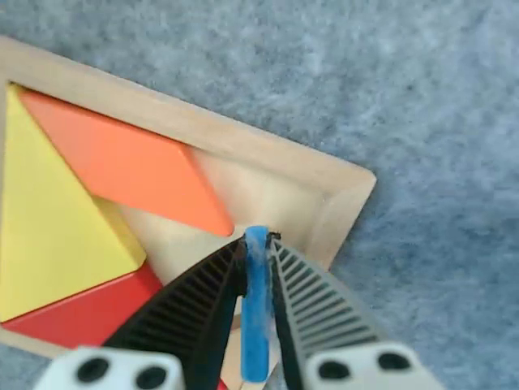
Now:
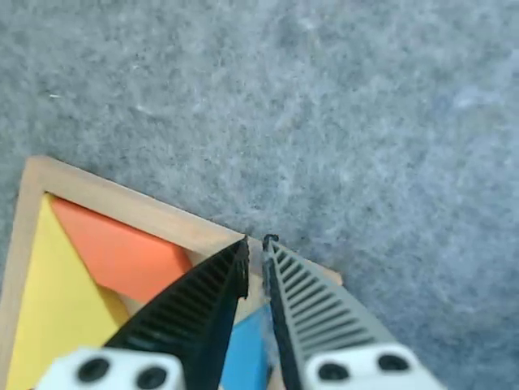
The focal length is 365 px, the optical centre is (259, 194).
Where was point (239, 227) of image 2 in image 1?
[254, 119]
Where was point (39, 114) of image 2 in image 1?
out of view
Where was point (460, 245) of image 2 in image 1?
[509, 127]
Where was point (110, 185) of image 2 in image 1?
[92, 73]
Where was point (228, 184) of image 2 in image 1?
[239, 64]
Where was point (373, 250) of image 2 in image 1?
[410, 137]
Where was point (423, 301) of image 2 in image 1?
[460, 191]
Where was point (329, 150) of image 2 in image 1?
[368, 12]
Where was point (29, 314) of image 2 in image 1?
[15, 230]
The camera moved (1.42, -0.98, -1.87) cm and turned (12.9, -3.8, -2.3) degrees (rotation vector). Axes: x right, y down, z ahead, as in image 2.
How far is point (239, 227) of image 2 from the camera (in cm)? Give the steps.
In image 1: (254, 119)
Lens distortion: small
With the camera's turn undone = (254, 119) rotated by (-12.9, 3.8, 2.3) degrees = (280, 203)
Shift in x = 280 - 239 = 41 px
Pixels from centre = 280 - 259 = 21 px
Depth = (focal length * move right - pixels from centre * move ahead) / shift = (365 * 1.42 - 21 * (-1.87)) / 41 = (518.3 - (-39.27)) / 41 = 557.57 / 41 = 13.6 cm
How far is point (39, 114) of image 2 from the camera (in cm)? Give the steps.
In image 1: out of view, so can't triangulate
Estimated depth ≈ 14.2 cm
